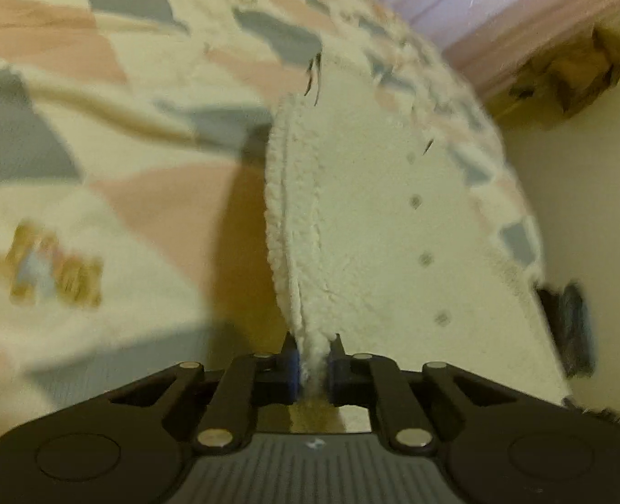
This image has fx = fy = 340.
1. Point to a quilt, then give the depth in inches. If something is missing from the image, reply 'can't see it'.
<72, 159>, 7.2 inches
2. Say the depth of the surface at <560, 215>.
Around 62.1 inches.
